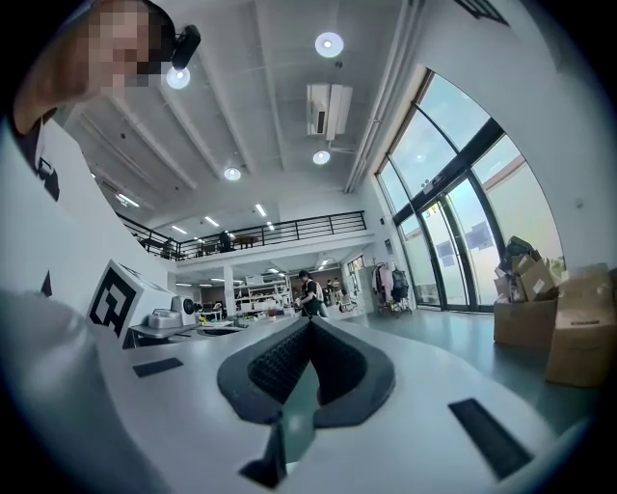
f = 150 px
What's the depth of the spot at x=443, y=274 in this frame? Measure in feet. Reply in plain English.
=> I'd say 8 ft.
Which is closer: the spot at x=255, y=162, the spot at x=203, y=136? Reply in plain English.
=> The spot at x=203, y=136 is closer to the camera.
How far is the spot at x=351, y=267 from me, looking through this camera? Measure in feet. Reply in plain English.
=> I'd say 24 ft.
